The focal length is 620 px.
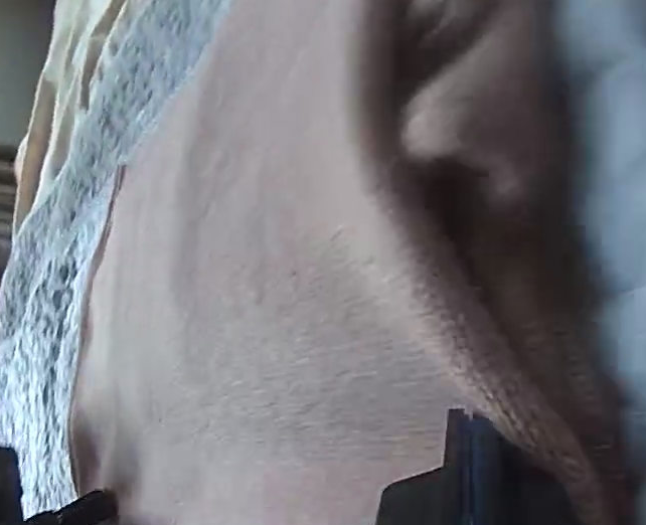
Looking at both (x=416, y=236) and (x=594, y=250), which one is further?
(x=416, y=236)

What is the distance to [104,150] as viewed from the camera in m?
0.607

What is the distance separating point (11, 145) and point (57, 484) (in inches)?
50.60

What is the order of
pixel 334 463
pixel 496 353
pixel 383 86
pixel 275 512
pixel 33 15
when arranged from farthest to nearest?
pixel 33 15, pixel 275 512, pixel 334 463, pixel 383 86, pixel 496 353

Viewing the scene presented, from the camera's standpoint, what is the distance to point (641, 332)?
8.5 centimetres

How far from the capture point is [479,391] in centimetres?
10.5

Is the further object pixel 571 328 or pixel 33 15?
pixel 33 15

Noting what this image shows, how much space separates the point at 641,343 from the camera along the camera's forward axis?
0.279ft

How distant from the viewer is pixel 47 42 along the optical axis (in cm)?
186.1

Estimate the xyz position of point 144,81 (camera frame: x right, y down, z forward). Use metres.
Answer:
(-0.176, -0.167, 0.555)

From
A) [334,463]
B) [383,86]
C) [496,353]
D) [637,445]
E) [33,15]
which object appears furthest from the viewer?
[33,15]

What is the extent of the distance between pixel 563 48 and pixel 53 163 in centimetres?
84.8

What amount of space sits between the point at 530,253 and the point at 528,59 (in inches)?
1.50

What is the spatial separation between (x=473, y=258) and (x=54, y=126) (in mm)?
948

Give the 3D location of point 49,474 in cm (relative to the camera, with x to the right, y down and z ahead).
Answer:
(-31.2, 22.4, 60.7)

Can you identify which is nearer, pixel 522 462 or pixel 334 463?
pixel 522 462

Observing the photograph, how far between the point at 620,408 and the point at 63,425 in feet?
1.965

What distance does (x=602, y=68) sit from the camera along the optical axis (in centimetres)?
9.7

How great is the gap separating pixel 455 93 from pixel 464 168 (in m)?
0.015

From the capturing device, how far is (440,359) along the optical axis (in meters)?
0.114

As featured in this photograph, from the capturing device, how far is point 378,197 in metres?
0.122

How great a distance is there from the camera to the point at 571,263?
0.326 ft

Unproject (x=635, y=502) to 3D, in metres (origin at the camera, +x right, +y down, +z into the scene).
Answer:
(0.047, 0.038, 0.083)
